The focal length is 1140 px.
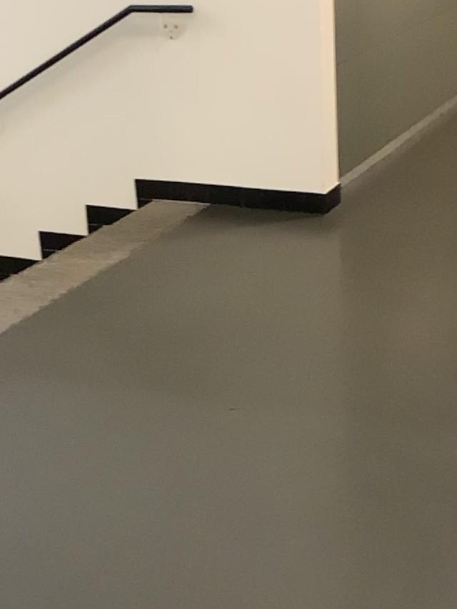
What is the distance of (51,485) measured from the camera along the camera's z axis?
2.88 metres

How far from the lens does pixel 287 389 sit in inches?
131

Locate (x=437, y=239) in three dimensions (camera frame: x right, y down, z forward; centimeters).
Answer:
(82, -26, 448)

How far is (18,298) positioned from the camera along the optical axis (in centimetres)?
415

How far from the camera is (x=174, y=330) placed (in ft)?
12.4

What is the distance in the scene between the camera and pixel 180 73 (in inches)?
195

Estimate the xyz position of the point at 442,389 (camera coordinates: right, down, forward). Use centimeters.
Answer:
(61, 24, 329)

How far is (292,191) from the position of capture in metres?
4.93

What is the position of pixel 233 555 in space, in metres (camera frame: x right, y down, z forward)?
(0.01, 0.56, 2.57)

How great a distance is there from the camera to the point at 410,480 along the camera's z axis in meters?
2.83

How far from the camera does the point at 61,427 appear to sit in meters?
3.18

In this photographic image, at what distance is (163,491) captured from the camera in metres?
2.83
